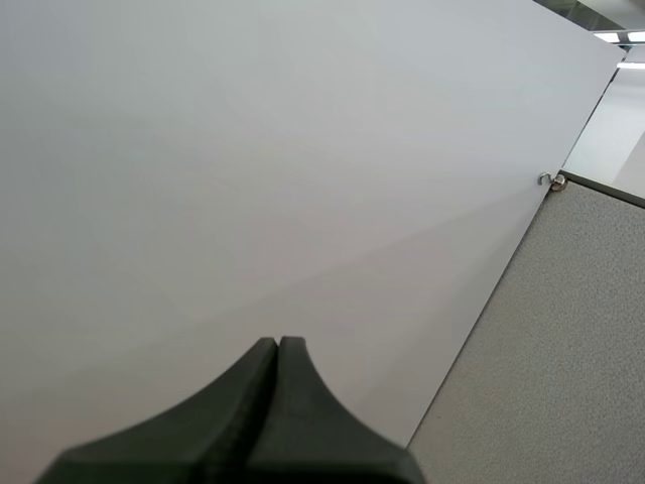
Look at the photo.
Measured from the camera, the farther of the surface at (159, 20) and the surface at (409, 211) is the surface at (409, 211).
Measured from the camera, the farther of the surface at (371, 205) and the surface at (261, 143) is the surface at (371, 205).
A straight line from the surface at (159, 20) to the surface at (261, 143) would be 0.126 m long.
